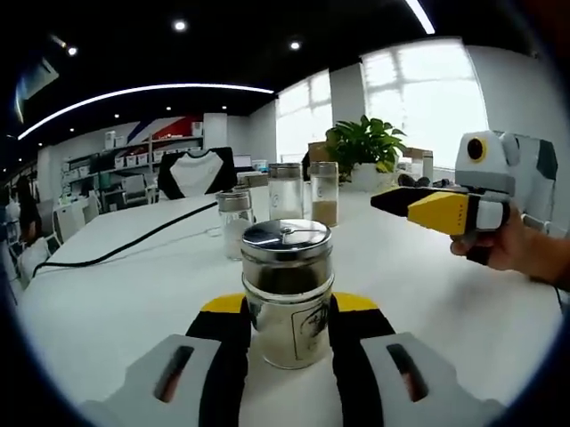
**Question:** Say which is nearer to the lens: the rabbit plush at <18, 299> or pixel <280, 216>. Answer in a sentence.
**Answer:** I can't answer that: there isn't a rabbit plush in the photo.

**Question:** Where in the image do you see a seasoning bottle, and how far from the camera (in centimeters)?
**Answer:** <287, 294>, 7.3 cm

